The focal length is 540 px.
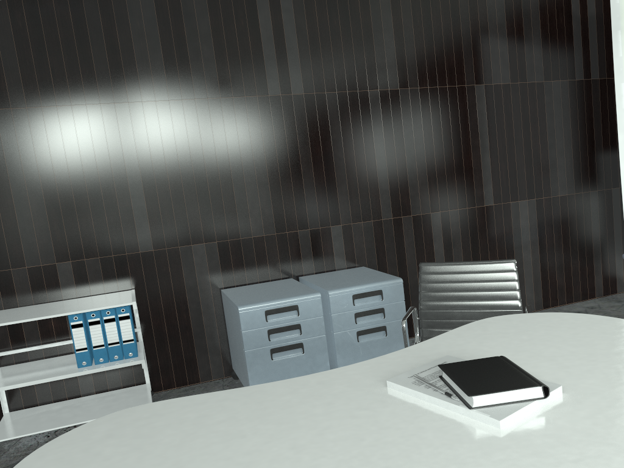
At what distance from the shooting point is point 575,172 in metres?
4.25

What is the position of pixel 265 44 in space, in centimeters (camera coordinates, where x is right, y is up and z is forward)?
(-29, 119, 341)

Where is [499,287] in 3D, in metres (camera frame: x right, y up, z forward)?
(0.89, -0.25, 2.55)

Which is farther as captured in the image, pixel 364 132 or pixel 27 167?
pixel 364 132

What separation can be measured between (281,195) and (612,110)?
284 centimetres

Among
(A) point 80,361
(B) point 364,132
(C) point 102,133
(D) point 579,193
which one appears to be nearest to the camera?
(A) point 80,361

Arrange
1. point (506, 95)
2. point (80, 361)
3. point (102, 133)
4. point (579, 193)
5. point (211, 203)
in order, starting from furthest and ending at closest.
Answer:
1. point (579, 193)
2. point (506, 95)
3. point (211, 203)
4. point (102, 133)
5. point (80, 361)

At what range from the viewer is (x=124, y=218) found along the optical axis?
3185mm

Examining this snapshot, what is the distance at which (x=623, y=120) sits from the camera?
349cm

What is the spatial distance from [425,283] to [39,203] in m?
2.16

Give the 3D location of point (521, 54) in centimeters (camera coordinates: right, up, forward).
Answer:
(157, 134, 403)

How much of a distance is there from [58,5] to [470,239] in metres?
3.06

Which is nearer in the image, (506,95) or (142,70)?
(142,70)

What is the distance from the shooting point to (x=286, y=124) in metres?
3.47

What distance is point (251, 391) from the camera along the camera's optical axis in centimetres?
130

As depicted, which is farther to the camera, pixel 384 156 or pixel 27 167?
pixel 384 156

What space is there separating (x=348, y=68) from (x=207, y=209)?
1326 millimetres

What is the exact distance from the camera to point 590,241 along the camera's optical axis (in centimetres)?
435

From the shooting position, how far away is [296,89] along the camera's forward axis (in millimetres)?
3484

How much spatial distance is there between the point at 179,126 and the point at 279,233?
0.91 meters

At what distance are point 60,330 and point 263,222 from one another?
53.1 inches

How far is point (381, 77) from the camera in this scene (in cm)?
367

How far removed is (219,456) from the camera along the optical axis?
1.01 meters
